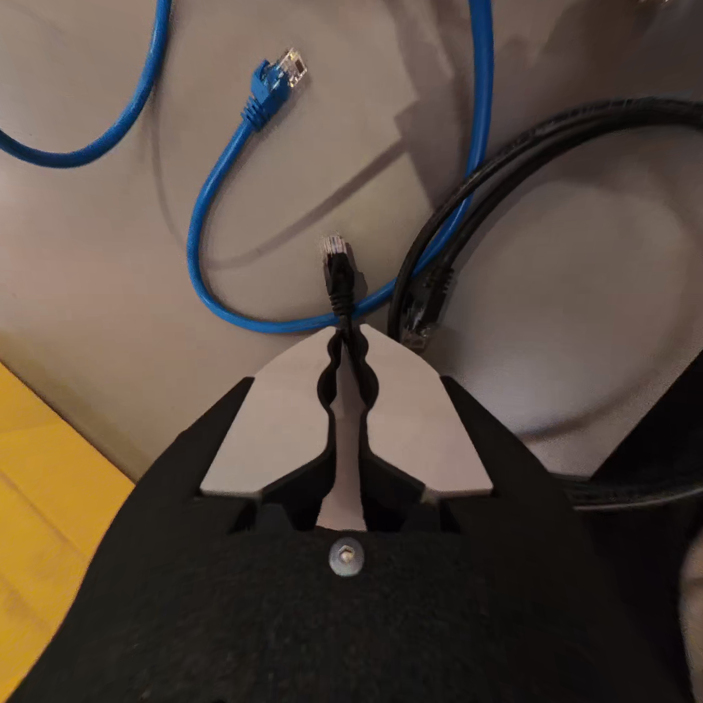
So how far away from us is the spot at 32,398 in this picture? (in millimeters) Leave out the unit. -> 230
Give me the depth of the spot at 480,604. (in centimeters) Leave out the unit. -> 4.4
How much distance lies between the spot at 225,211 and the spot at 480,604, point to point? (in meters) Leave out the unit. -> 0.197
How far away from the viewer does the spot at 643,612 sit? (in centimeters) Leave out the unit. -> 18.6
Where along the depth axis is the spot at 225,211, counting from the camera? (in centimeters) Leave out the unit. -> 17.1
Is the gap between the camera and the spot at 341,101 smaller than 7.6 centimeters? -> No
